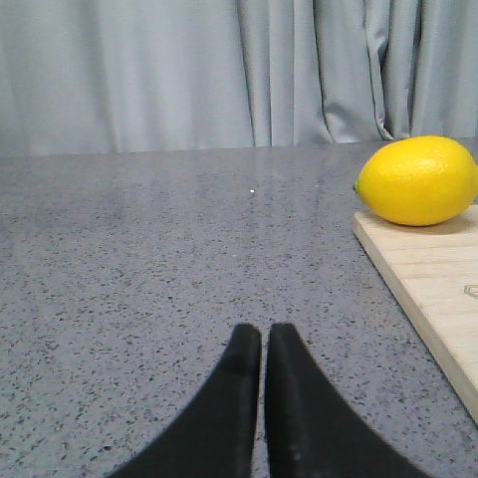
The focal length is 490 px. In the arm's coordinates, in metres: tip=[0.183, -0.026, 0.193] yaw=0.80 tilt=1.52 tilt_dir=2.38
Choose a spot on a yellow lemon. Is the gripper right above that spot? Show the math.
Yellow lemon: pixel (420, 180)
Where the gripper would land: below the picture
Error right in the picture ≈ 0.109 m
Error up in the picture ≈ 0.227 m
Picture right, in the arm's axes = (cos(yaw), sin(yaw)) = (cos(0.80), sin(0.80)) = (0.697, 0.717)
Picture up, in the arm's axes = (-sin(yaw), cos(yaw)) = (-0.717, 0.697)
Move = error right × picture right + error up × picture up = 0.109 × (0.697, 0.717) + 0.227 × (-0.717, 0.697) = (-0.087, 0.236) m
Goal = tip + move = (0.183, -0.026) + (-0.087, 0.236) = (0.096, 0.210) m
Distance to move = √((-0.087)² + 0.236²) = 0.252 m
Lined up (within 0.02 m)? 0.252 ≥ 0.02, so no
